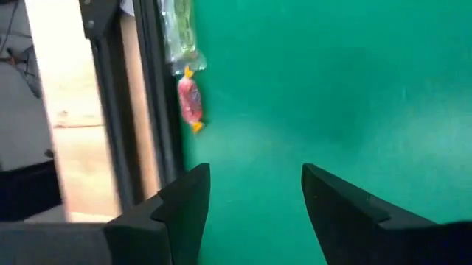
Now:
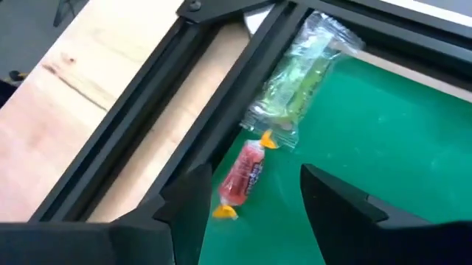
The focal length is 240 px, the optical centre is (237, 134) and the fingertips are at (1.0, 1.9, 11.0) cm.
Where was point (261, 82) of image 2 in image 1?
[159, 42]
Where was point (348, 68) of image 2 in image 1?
out of view
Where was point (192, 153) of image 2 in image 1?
[157, 109]
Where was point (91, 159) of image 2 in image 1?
[116, 153]
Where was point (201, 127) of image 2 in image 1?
[151, 93]
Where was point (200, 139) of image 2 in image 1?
[155, 100]
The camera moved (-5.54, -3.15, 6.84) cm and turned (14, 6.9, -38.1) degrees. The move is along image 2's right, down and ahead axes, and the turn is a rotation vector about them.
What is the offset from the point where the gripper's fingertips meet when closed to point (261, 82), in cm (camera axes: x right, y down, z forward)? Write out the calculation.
Match in image 1: (159, 42)
Lens distortion: small
Without the rotation = (159, 42) rotated by (-14, -6.9, 38.1) degrees = (188, 64)
Parallax in x = 188 - 261 = -73 px
Pixels from centre = 188 - 237 = -49 px
Depth = (focal length * move right - pixels from centre * move ahead) / parallax = (240 * (-5.54) - (-49) * 6.84) / (-73) = (-1329.6 - (-335.16)) / (-73) = -994.44 / (-73) = 13.6 cm
Right of the camera = (x - centre x) * depth / focal length = (261 - 237) * 13.6 / 240 = 1.4 cm
Down from the camera = (y - centre y) * depth / focal length = (82 - 134) * 13.6 / 240 = -2.9 cm
Offset = (right, down, depth) - fingertips = (1.4, -2.9, 13.6) - (1.0, 1.9, 11.0) = (0.4, -4.8, 2.6) cm
Between the fingers? no
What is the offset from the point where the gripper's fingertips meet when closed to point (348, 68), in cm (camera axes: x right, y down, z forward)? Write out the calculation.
Match in image 1: out of view, so can't triangulate
Estimated depth ≈ 14.3 cm
Right of the camera = (x - centre x) * depth / focal length = (348 - 237) * 14.3 / 240 = 6.6 cm
Down from the camera = (y - centre y) * depth / focal length = (68 - 134) * 14.3 / 240 = -3.9 cm
Offset = (right, down, depth) - fingertips = (6.6, -3.9, 14.3) - (1.0, 1.9, 11.0) = (5.6, -5.8, 3.3) cm
Between the fingers? no
